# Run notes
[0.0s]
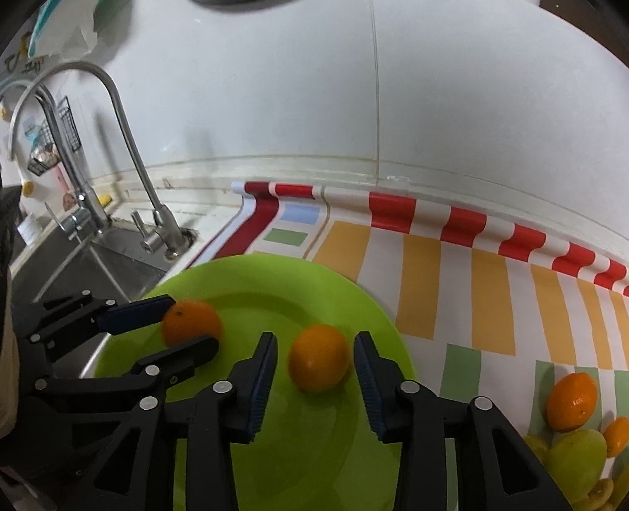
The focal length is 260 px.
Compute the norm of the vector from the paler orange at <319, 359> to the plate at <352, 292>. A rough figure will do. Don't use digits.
Two inches.
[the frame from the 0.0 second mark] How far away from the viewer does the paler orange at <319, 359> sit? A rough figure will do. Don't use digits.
Five inches.
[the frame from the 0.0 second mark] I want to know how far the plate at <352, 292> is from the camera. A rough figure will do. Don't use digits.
Seven inches.
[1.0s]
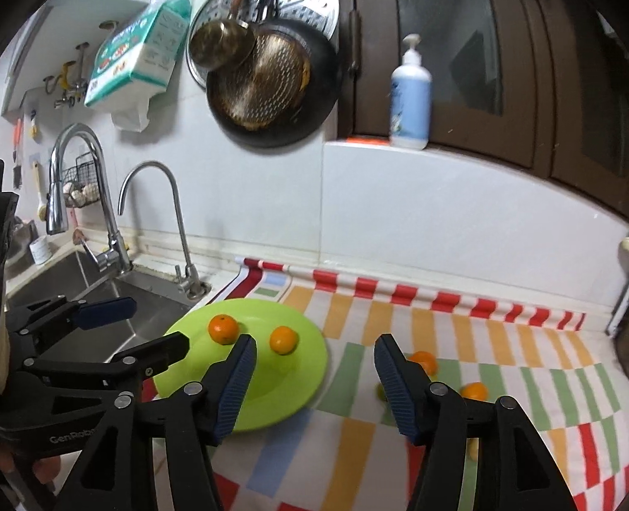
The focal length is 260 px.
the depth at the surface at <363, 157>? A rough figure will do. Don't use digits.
Fourteen inches.
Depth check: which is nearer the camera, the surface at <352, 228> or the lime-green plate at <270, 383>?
The lime-green plate at <270, 383>.
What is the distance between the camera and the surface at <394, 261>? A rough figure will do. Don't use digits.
Sixteen inches.
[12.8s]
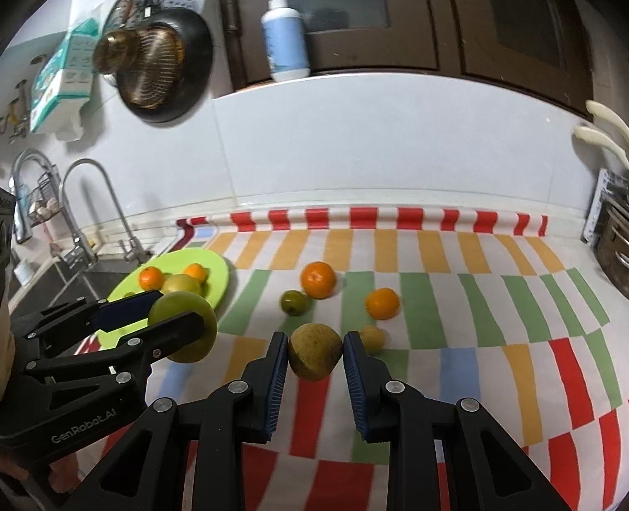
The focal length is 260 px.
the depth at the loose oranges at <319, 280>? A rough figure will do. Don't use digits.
Eleven inches.
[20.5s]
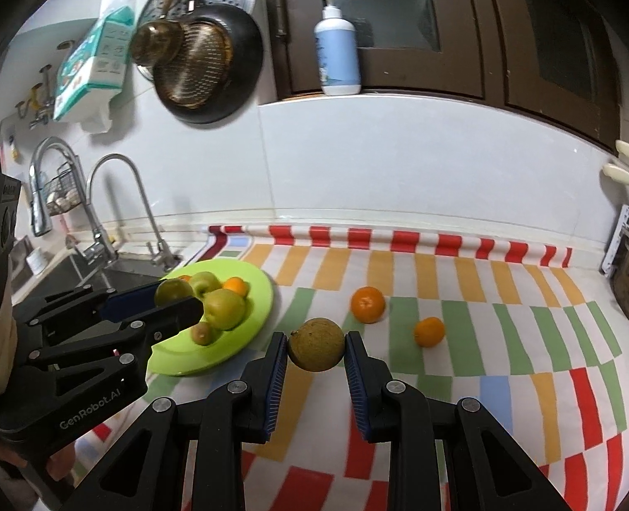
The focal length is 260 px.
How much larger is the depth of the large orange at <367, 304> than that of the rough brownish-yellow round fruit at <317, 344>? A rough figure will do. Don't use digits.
Six inches.
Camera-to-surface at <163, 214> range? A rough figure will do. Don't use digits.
Twenty-one inches.
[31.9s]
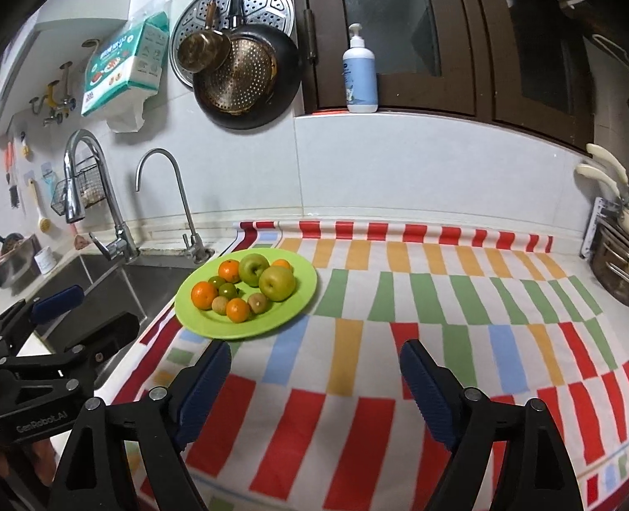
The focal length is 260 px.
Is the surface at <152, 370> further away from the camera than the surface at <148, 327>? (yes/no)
No.
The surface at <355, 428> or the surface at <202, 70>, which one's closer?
The surface at <355, 428>.
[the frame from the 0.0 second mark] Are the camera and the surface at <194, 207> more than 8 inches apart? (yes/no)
Yes.
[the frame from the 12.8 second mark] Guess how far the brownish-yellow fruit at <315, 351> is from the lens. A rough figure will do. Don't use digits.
Four inches.
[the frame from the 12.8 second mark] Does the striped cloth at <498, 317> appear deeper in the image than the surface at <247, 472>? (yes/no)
Yes.
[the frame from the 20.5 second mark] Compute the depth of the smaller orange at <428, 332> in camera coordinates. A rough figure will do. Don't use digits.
Nine inches.
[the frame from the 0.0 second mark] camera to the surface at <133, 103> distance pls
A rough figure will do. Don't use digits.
Ten inches.
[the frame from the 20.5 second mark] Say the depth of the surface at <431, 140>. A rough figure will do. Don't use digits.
Thirteen inches.
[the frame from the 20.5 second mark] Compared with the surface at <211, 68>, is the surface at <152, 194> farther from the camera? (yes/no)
Yes.
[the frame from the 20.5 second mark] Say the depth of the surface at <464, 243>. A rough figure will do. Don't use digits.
Fourteen inches.
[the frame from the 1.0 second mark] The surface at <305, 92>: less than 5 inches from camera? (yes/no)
No.
